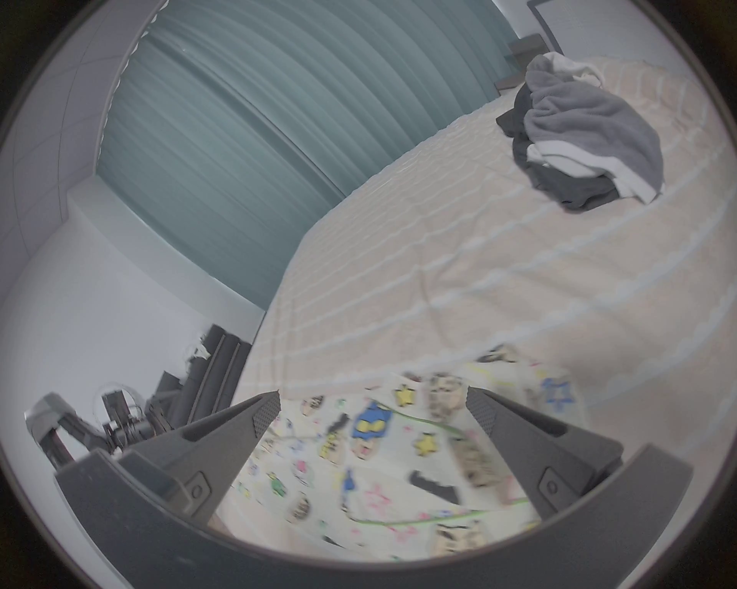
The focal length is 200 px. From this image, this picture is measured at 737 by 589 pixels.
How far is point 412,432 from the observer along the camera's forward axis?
0.483ft

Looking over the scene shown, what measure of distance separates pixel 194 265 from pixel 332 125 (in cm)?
192.1

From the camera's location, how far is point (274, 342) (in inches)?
22.10

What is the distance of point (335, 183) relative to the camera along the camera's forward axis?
1.260 metres

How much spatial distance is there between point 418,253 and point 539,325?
0.229 meters

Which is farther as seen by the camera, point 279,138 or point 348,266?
point 279,138

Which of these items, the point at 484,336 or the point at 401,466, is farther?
the point at 484,336

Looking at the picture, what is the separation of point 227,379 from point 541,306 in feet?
7.423

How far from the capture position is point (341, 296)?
0.443 metres

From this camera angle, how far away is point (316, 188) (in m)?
1.287

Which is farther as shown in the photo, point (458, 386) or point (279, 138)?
point (279, 138)

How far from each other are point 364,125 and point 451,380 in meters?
1.395

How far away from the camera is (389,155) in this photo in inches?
44.19

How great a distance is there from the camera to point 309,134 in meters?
1.024

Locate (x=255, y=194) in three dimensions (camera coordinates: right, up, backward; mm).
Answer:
(-864, 770, -1302)

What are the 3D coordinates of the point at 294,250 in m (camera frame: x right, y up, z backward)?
(-0.659, 0.390, -1.684)

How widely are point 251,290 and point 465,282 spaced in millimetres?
2257

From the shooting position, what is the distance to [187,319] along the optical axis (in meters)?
1.529

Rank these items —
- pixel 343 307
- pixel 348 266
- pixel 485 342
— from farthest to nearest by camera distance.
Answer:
1. pixel 348 266
2. pixel 343 307
3. pixel 485 342

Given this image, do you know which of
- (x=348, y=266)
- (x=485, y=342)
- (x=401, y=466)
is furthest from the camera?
(x=348, y=266)

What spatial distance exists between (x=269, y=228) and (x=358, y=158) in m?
0.915

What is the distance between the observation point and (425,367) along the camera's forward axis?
0.213 metres

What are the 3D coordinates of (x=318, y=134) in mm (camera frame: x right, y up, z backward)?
(-318, 1015, -1025)
